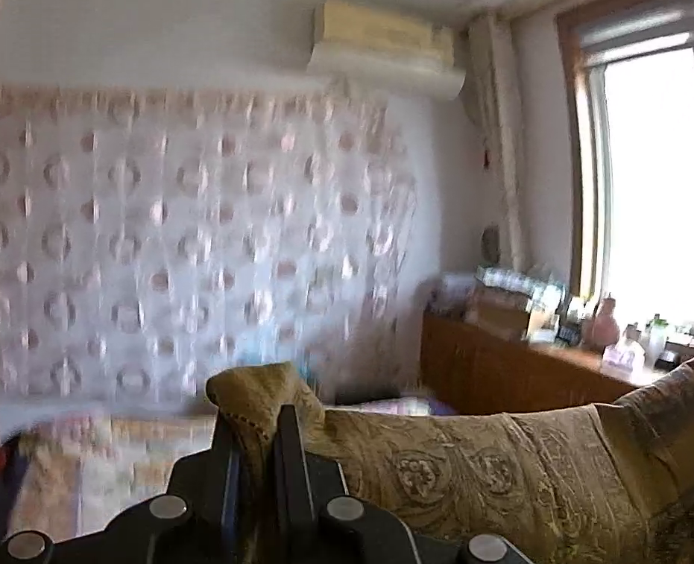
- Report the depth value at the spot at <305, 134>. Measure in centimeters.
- It's about 220.4 cm away.
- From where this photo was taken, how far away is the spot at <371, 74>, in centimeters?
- 220.2 cm from the camera.
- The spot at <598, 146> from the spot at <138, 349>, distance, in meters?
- About 2.479 m apart.
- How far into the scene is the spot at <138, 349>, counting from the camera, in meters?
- It's about 1.969 m away.
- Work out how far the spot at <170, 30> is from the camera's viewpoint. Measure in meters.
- 1.875 m from the camera.
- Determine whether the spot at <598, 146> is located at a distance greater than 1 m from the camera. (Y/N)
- Y
